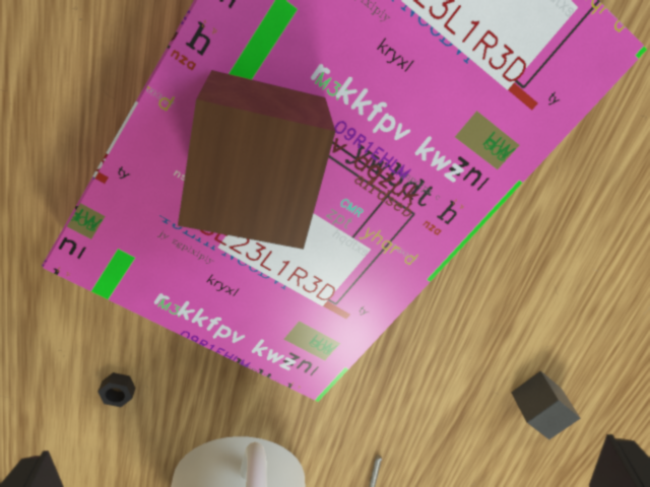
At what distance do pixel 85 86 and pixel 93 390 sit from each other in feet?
0.553

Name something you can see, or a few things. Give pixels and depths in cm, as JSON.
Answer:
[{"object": "book", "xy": [390, 178], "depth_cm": 22.4}, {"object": "block", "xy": [544, 405], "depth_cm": 30.6}, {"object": "nut", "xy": [114, 395], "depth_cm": 30.4}, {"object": "cube", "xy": [255, 160], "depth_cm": 17.2}]

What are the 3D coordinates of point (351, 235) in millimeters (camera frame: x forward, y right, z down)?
(236, 12, -3)

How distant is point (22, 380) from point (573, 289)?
0.303 meters

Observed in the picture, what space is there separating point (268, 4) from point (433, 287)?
164 millimetres

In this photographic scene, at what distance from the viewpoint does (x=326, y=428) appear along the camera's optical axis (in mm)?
333

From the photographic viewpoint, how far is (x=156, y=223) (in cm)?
22.6

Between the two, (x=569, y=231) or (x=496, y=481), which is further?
(x=496, y=481)

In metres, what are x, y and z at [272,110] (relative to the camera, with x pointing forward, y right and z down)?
(0.172, -0.016, -0.042)

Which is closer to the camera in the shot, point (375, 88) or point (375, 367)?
point (375, 88)

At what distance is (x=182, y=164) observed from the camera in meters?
0.215

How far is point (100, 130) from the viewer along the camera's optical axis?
23.7cm

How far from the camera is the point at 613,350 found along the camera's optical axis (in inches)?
12.59

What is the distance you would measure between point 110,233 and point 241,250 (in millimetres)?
54

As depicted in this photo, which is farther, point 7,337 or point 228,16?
point 7,337

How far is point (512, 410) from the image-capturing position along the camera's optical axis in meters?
0.337

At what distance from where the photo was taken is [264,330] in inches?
10.10

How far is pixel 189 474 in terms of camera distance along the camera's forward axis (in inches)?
12.49
